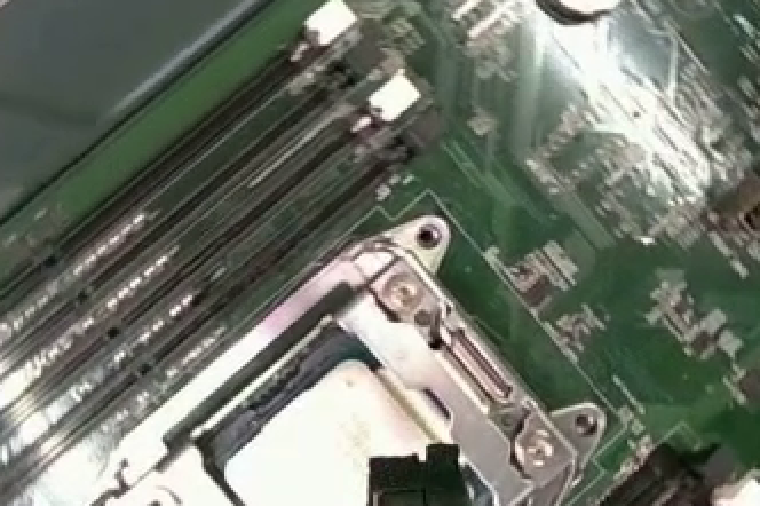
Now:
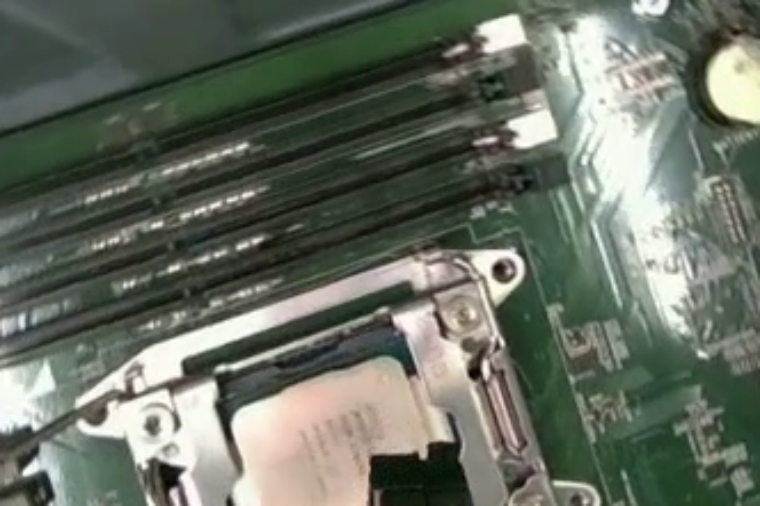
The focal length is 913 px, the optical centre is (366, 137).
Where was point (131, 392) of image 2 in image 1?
[124, 486]
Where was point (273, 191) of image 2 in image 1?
[184, 248]
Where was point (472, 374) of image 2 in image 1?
[434, 344]
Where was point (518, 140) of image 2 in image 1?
[384, 113]
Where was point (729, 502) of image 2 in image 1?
[725, 367]
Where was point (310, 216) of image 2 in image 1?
[228, 257]
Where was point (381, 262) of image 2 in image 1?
[310, 274]
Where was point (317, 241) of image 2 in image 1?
[242, 278]
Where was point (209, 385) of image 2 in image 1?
[192, 451]
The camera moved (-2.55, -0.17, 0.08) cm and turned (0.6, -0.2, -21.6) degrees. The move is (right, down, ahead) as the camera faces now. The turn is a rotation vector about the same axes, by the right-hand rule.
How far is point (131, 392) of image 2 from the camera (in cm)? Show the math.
In image 1: (124, 486)
Lens distortion: small
With the camera's turn undone = (124, 486) rotated by (-0.6, 0.2, 21.6) degrees = (13, 383)
Disparity in x = 13 - 131 = -118 px
Pixels from centre = 13 - 366 = -353 px
Depth = (focal length * move right - pixels from centre * move ahead) / disparity = (913 * (-2.55) - (-353) * 0.08) / (-118) = (-2328.15 - (-28.24)) / (-118) = -2299.91 / (-118) = 19.5 cm
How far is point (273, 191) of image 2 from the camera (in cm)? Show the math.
In image 1: (184, 248)
Lens distortion: small
With the camera's turn undone = (184, 248) rotated by (-0.6, 0.2, 21.6) degrees = (157, 183)
Disparity in x = 157 - 273 = -116 px
Pixels from centre = 157 - 366 = -209 px
Depth = (focal length * move right - pixels from centre * move ahead) / disparity = (913 * (-2.55) - (-209) * 0.08) / (-116) = (-2328.15 - (-16.72)) / (-116) = -2311.43 / (-116) = 19.9 cm
